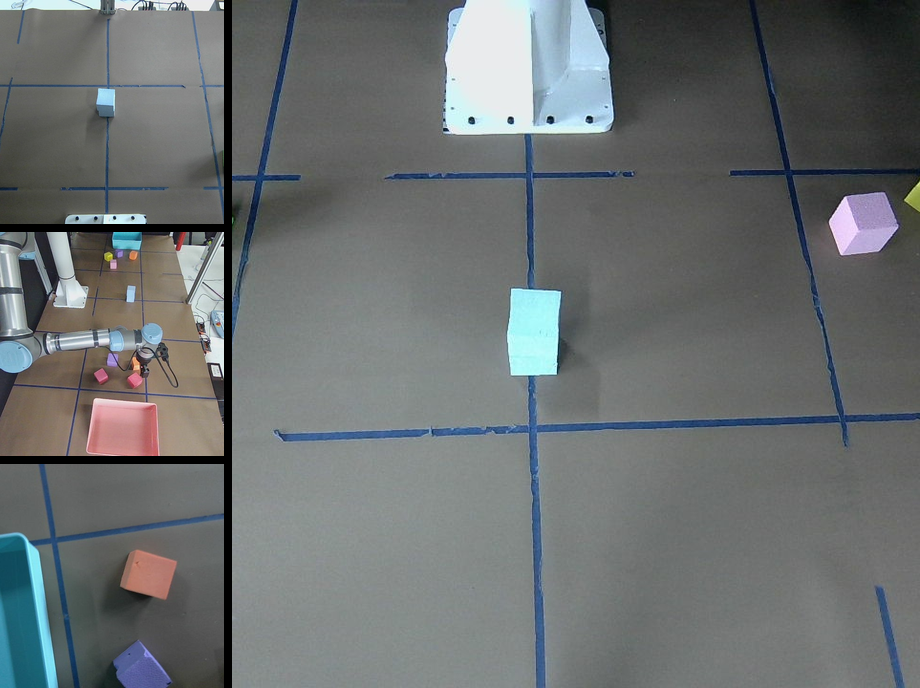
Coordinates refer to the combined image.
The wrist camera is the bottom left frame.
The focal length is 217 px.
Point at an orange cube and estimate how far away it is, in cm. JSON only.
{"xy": [148, 574], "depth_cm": 32.1}
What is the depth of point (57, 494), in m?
0.374
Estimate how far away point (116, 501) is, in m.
0.375
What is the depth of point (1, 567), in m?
0.377
